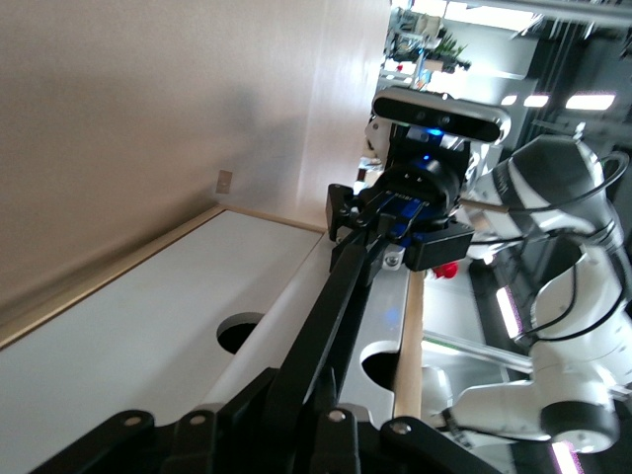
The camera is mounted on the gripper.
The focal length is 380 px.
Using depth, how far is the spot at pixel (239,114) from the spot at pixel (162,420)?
About 30.8 cm.
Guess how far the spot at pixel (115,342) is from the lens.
About 19.6 cm.
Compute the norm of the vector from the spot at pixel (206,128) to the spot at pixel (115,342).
About 20.4 cm.
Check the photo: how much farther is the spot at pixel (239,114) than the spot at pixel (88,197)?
About 16.3 cm.
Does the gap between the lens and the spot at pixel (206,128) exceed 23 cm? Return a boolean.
True
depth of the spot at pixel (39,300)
About 20.9 cm.
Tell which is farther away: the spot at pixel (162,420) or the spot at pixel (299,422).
The spot at pixel (162,420).
